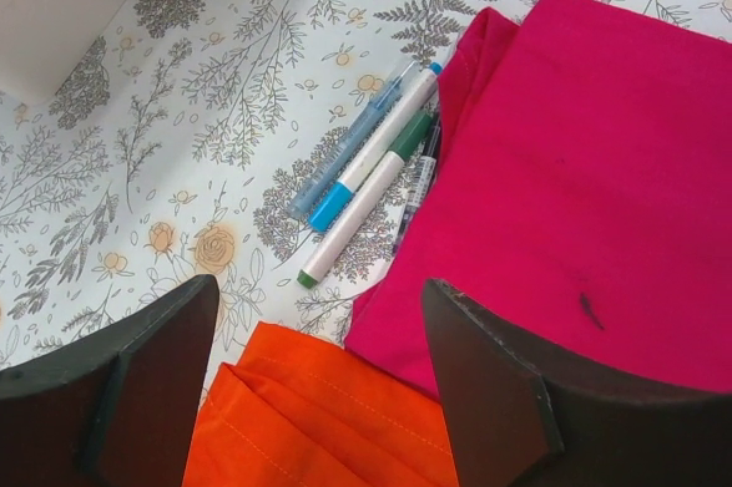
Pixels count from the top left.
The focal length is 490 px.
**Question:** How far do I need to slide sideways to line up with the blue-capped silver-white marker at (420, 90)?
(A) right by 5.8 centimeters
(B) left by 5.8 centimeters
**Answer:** A

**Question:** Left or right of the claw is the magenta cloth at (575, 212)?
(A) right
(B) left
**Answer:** A

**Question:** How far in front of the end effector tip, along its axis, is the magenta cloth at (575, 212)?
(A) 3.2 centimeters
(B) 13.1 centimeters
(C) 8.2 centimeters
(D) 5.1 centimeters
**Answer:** C

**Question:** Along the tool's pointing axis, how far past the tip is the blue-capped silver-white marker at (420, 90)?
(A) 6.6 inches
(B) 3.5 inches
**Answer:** A

